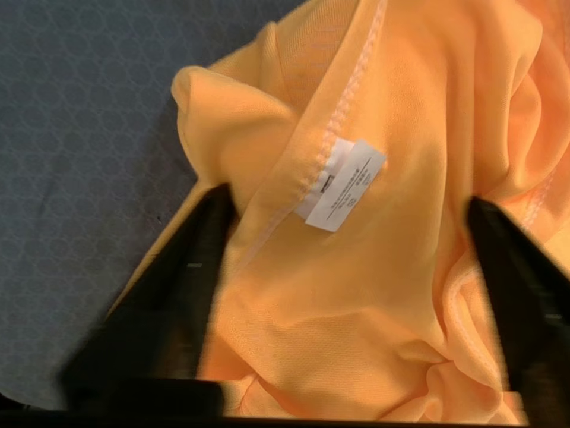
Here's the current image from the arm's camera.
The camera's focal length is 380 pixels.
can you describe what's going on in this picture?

a crumpled piece of orange fabric with visible stitching lies on a dark blue-grey patterned surface, with a small white printed label sewn at a seam. two blurry dark gripper fingers reach in from the left and right edges of the view.

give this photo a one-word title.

laundry

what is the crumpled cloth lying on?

a dark patterned surface

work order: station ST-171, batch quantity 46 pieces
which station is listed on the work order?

ST-171

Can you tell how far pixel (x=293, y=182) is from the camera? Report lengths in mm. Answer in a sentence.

Pixel (x=293, y=182) appears at a camera distance of 96 mm.

